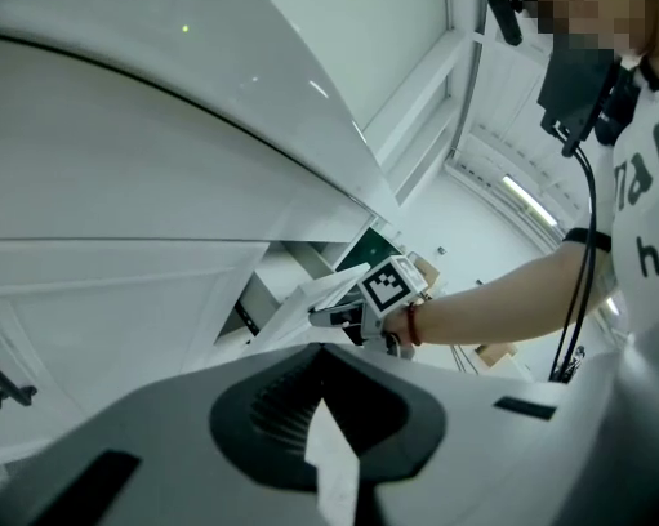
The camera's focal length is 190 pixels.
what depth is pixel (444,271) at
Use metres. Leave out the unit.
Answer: 3.655
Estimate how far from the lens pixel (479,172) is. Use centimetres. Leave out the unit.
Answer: 301.1
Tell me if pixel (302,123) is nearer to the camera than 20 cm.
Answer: Yes.
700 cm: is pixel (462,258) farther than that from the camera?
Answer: No.
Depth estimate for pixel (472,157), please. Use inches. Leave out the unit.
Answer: 109.3
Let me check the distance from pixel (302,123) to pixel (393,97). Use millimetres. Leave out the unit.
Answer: 1652
